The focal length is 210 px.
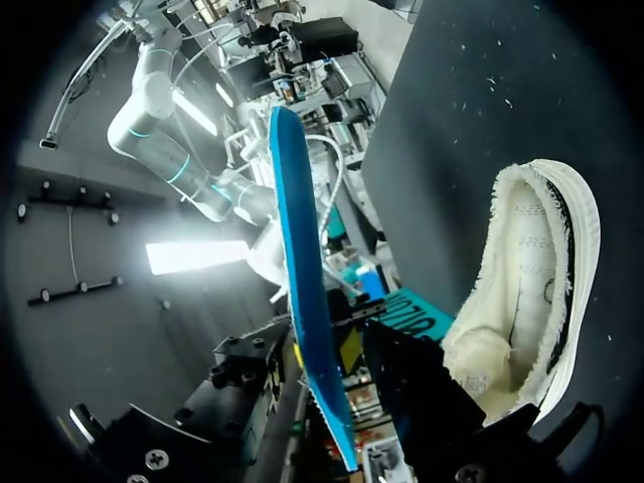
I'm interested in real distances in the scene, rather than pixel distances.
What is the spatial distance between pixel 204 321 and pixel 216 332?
1.020ft

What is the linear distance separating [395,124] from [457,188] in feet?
0.486

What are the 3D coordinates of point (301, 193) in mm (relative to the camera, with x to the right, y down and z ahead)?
(-10, -20, 78)

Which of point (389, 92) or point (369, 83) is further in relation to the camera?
point (369, 83)

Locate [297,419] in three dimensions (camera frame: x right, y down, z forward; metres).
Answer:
(-0.553, 3.081, 2.875)

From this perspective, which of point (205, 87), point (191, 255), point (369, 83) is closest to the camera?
point (369, 83)

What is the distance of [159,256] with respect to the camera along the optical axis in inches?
62.67

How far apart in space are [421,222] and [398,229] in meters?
0.140

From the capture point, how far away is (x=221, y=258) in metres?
2.771

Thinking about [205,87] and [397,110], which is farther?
[205,87]

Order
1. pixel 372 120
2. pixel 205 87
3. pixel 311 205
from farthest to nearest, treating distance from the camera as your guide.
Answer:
pixel 205 87, pixel 372 120, pixel 311 205

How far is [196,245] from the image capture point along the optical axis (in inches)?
88.27

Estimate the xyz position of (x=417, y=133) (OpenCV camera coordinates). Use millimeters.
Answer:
(116, -149, 231)

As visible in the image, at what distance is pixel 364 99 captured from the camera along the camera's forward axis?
1.676 m

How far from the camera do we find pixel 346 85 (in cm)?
138.9

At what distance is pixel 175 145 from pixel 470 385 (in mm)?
696

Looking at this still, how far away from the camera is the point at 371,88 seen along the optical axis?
144.8 cm

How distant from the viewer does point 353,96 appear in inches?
59.94

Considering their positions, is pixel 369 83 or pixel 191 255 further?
pixel 191 255

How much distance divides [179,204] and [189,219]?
1.006ft

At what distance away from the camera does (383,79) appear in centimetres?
130.9

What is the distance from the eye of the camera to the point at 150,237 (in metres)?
1.924

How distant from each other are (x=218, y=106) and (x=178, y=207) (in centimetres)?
328.9
